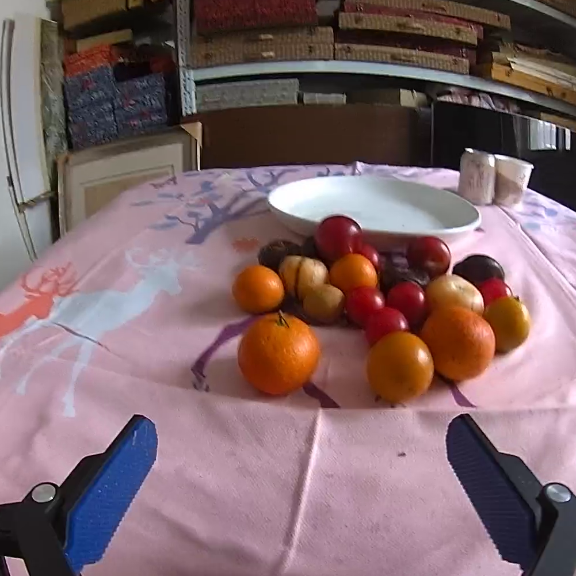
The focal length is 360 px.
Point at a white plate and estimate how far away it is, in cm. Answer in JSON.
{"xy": [393, 210], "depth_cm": 45.4}
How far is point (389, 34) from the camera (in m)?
0.976
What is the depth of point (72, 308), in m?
0.270
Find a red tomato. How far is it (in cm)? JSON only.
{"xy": [384, 321], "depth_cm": 21.5}
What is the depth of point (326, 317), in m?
0.244
